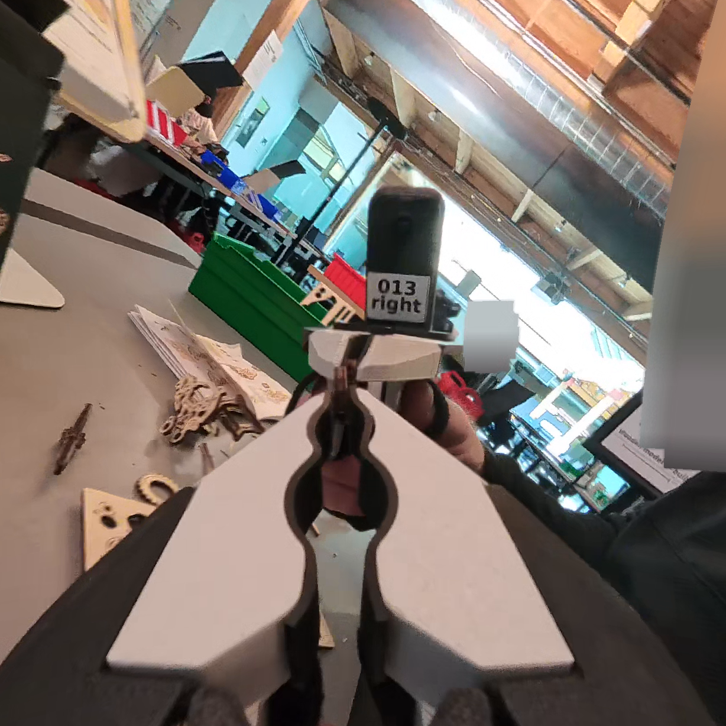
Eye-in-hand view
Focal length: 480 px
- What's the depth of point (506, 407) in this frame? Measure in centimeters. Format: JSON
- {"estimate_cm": 300.4}
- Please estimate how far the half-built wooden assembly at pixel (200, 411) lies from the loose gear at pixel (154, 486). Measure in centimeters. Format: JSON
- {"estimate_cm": 9.0}
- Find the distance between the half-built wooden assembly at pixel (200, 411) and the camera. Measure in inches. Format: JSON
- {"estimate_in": 15.4}
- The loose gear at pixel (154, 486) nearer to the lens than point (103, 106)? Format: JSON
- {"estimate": true}
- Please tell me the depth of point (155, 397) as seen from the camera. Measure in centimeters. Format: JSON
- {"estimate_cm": 42.0}
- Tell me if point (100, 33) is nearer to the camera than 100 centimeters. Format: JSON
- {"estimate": true}
